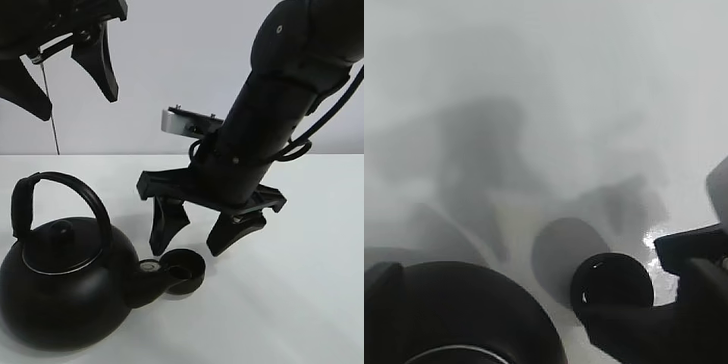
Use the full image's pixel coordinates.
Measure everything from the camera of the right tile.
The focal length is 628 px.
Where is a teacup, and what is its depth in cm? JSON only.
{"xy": [612, 283], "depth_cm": 31.2}
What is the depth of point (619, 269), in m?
0.313
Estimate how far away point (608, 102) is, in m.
0.356
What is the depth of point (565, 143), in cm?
34.3
